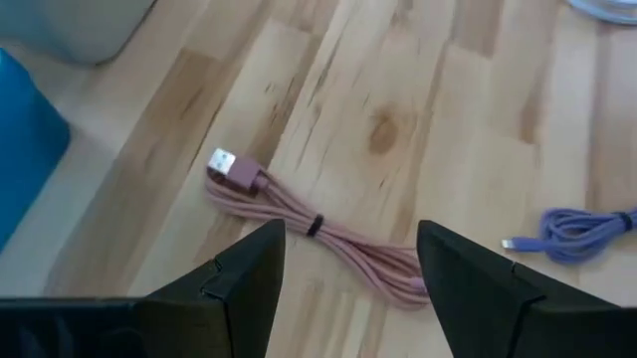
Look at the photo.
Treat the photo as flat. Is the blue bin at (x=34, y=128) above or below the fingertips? The blue bin at (x=34, y=128) appears above the fingertips in the photo.
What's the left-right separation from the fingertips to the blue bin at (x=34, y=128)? That's 16.0 centimeters to the left.
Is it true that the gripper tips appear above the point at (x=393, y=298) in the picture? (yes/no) Yes.
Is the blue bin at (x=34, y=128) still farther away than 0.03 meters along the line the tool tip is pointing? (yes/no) Yes
